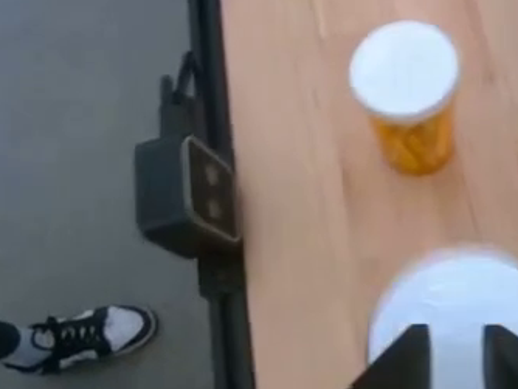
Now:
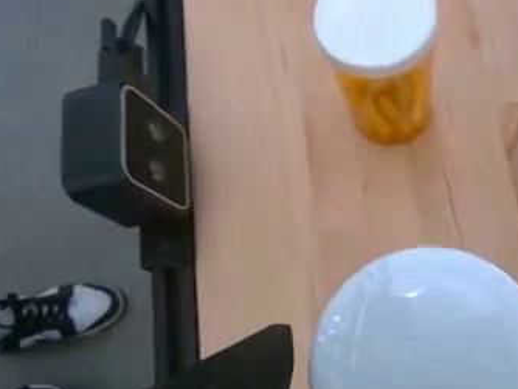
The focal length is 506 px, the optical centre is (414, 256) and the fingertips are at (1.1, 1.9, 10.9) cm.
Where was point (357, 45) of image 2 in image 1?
[388, 95]
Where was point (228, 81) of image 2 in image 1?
[268, 122]
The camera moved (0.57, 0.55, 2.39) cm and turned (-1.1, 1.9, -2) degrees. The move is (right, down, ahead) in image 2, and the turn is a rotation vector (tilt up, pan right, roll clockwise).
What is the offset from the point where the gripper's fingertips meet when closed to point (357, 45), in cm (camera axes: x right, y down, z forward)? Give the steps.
In image 1: (388, 95)
Lens distortion: small
Corrected for the turn = (388, 95) rotated by (1.1, -1.9, 2) degrees = (377, 83)
Parallax in y = 83 - 45 = 38 px
Pixels from centre = 83 - 256 = -173 px
Depth = (focal length * move down - pixels from centre * move ahead) / parallax = (506 * 0.55 - (-173) * 2.39) / 38 = (278.3 - (-413.47)) / 38 = 691.77 / 38 = 18.2 cm
Right of the camera = (x - centre x) * depth / focal length = (357 - 414) * 18.2 / 506 = -2.1 cm
Down from the camera = (y - centre y) * depth / focal length = (45 - 256) * 18.2 / 506 = -7.6 cm
From the fingertips = (right, down, depth) - fingertips = (-2.1, -7.6, 18.2) - (1.1, 1.9, 10.9) = (-3.2, -9.5, 7.3) cm
If I closed now, would that point be between the fingertips? no
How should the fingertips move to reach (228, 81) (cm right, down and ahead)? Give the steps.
In image 1: (268, 122)
Lens distortion: small
Corrected for the turn = (268, 122) rotated by (1.1, -1.9, 2) degrees = (254, 105)
Parallax in x = 254 - 228 = 26 px
Pixels from centre = 254 - 414 = -160 px
Depth = (focal length * move right - pixels from centre * move ahead) / parallax = (506 * 0.57 - (-160) * 2.39) / 26 = (288.42 - (-382.4)) / 26 = 670.82 / 26 = 25.8 cm
Right of the camera = (x - centre x) * depth / focal length = (228 - 414) * 25.8 / 506 = -9.5 cm
Down from the camera = (y - centre y) * depth / focal length = (81 - 256) * 25.8 / 506 = -8.9 cm
From the fingertips = (right, down, depth) - fingertips = (-9.5, -8.9, 25.8) - (1.1, 1.9, 10.9) = (-10.6, -10.8, 14.9) cm
If I closed now, would that point be between the fingertips? no
